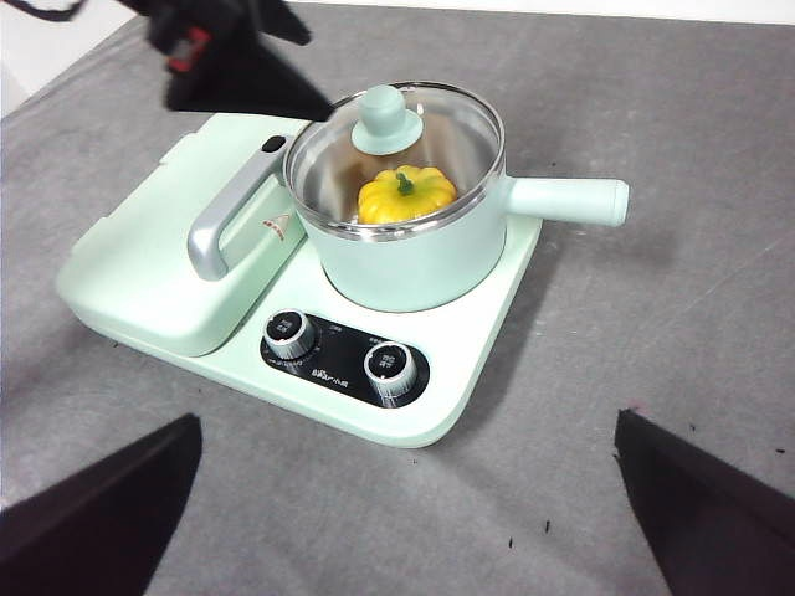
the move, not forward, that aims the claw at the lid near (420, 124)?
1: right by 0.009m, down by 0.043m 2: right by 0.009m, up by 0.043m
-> 2: right by 0.009m, up by 0.043m
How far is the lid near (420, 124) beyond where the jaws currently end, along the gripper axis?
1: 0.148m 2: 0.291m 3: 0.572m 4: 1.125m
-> 2: 0.291m
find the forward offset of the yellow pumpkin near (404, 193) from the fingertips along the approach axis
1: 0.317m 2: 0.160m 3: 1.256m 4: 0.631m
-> 1: 0.317m
